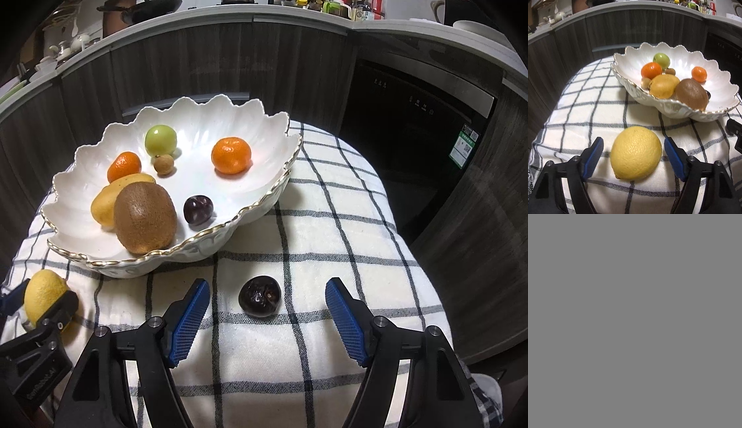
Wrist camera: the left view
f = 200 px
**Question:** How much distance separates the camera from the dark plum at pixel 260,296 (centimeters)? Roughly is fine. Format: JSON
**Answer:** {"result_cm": 13}

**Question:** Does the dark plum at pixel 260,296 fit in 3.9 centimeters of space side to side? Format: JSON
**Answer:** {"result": true}

